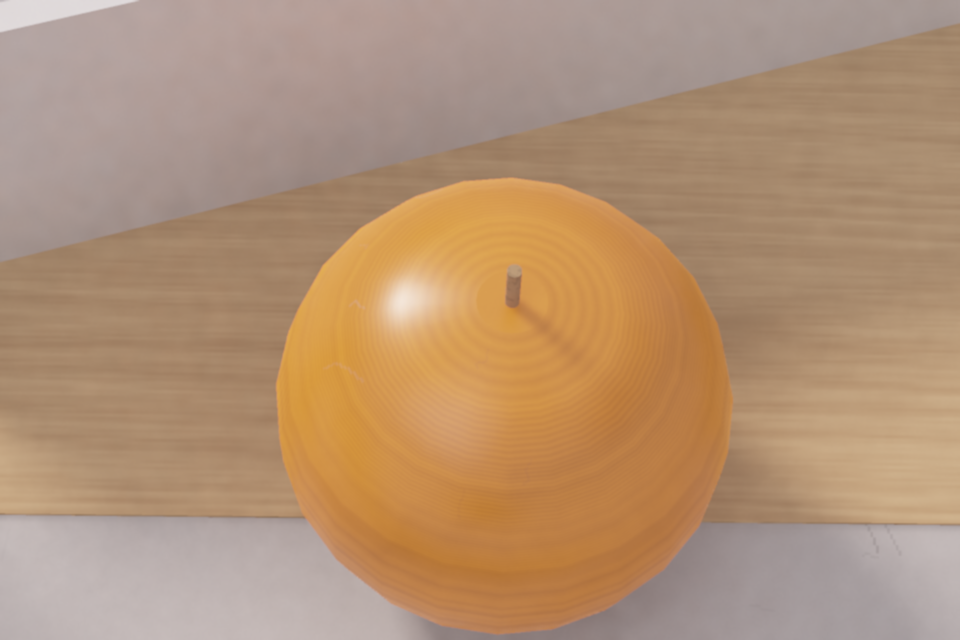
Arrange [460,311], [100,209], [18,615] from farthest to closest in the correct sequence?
[100,209]
[18,615]
[460,311]

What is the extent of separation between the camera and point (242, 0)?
349mm

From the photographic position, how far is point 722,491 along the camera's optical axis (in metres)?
0.377

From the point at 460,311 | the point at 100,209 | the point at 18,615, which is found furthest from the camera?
the point at 100,209

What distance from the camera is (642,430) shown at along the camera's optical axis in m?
0.307

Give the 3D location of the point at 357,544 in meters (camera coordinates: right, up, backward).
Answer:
(-0.021, -0.039, -0.318)

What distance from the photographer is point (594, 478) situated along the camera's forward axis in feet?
0.998

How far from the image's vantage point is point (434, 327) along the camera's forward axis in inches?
12.08

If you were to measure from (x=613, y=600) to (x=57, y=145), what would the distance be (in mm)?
145

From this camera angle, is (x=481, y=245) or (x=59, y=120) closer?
(x=481, y=245)

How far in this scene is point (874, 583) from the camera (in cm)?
36.9

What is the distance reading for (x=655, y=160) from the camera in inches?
16.38

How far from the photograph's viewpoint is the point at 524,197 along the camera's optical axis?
325 millimetres

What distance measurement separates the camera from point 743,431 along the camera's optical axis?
38.3 cm

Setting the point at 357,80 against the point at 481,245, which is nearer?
the point at 481,245

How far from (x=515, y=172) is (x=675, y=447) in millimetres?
118

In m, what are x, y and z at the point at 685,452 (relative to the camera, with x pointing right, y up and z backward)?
(0.035, -0.023, -0.314)

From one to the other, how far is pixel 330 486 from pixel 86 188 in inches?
4.20

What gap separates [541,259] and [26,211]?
5.10 inches

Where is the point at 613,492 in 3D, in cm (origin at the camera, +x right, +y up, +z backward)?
(2.2, -2.9, -30.6)

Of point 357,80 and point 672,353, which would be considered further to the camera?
point 357,80

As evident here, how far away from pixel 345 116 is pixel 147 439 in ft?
0.264

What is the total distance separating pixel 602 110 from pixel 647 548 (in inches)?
5.35
